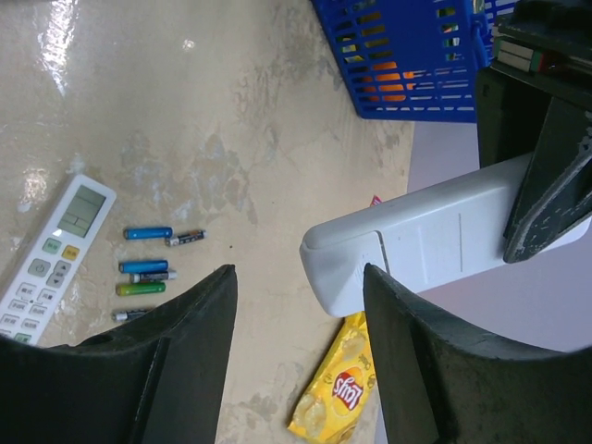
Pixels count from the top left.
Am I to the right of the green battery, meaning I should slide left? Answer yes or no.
Yes.
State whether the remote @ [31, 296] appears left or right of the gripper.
Left.
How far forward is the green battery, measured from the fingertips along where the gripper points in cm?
9.4 centimeters.
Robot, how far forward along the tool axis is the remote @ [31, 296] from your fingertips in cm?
4.9 centimeters.
